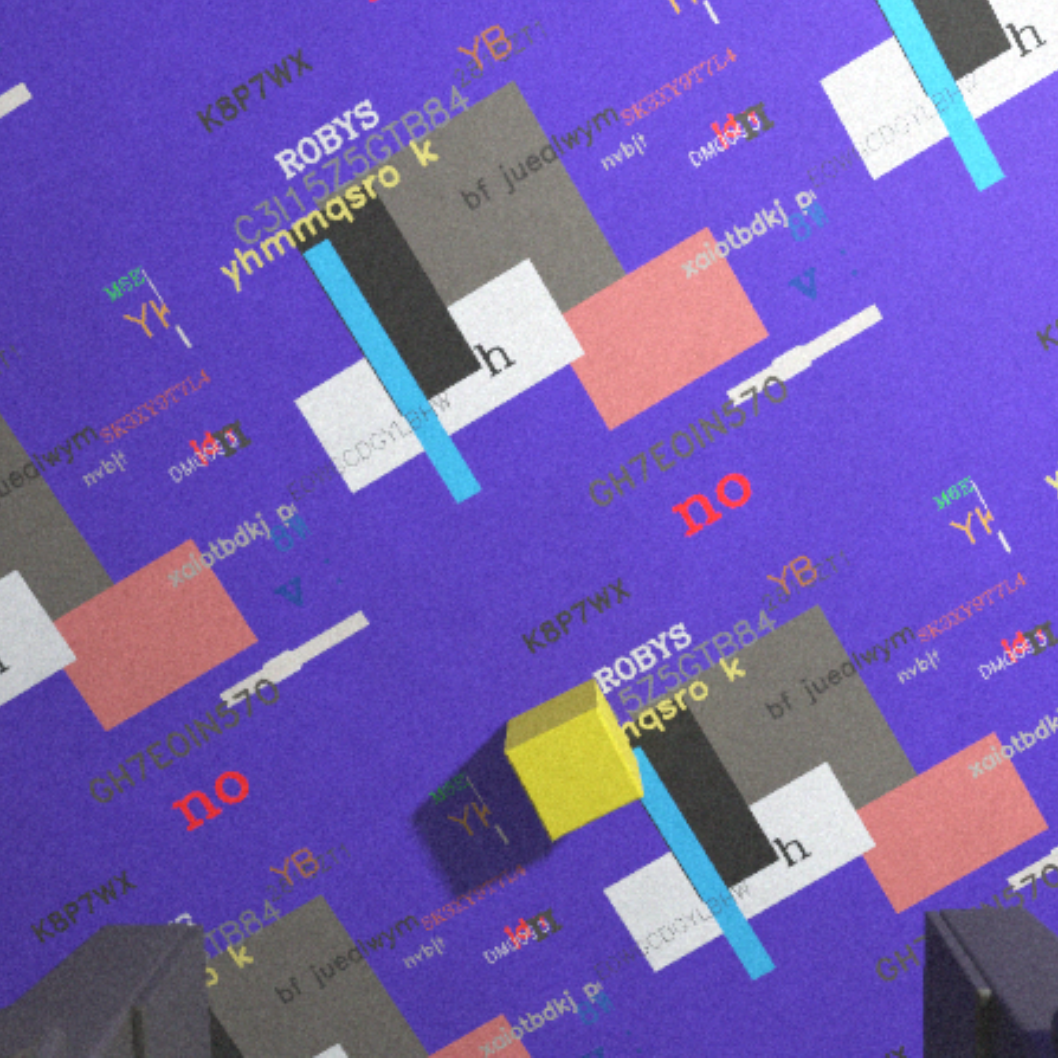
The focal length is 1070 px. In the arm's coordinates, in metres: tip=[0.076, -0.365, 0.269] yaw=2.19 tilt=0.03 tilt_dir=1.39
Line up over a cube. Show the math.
Cube: pixel (573, 760)
Going straight down, the gripper lands at: (560, 573)
Gap right in the picture ≈ 0.003 m
Gap up in the picture ≈ -0.048 m
Picture right, in the arm's axes = (cos(yaw), sin(yaw)) = (cos(2.19), sin(2.19)) = (-0.580, 0.814)
Picture up, in the arm's axes = (-sin(yaw), cos(yaw)) = (-0.814, -0.580)
Move = gap right × picture right + gap up × picture up = 0.003 × (-0.580, 0.814) + (-0.048) × (-0.814, -0.580) = (0.037, 0.030) m
Goal = tip + move = (0.076, -0.365) + (0.037, 0.030) = (0.113, -0.335) m
Length of the move = √(0.037² + 0.030²) = 0.048 m
Already lined up (within 0.02 m)? 0.048 ≥ 0.02, so no
